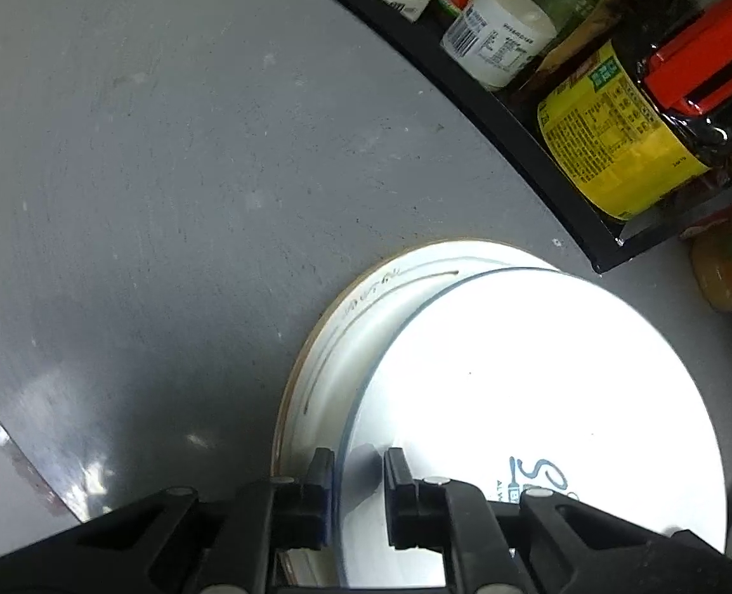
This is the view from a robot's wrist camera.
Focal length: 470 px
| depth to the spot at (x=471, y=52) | 0.255 meters |
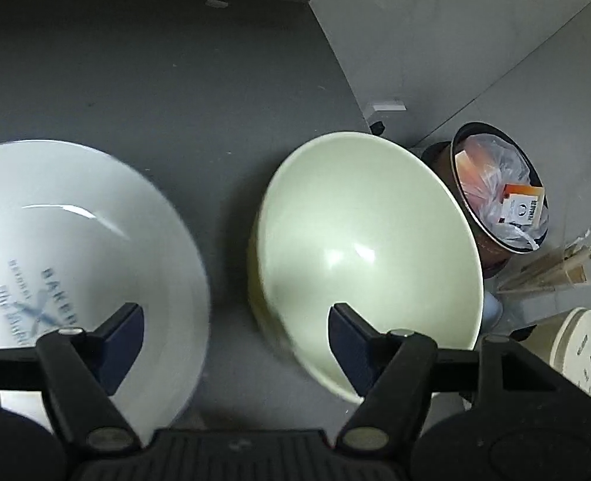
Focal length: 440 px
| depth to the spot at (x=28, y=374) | 0.083 meters |
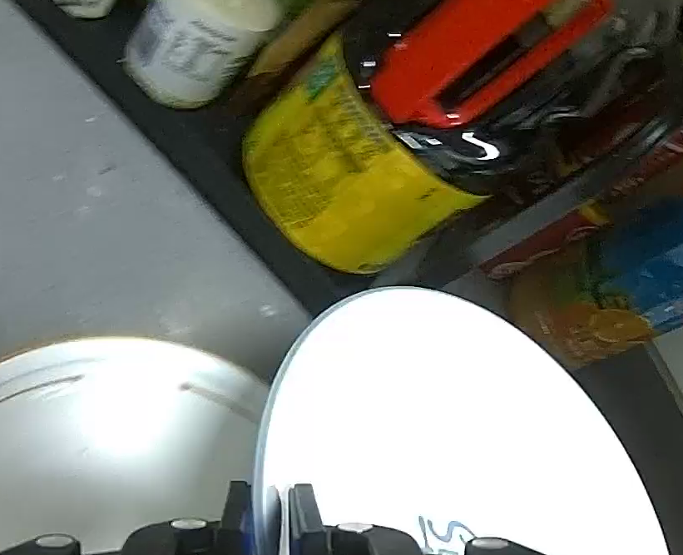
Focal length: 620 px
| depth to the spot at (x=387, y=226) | 0.255 meters |
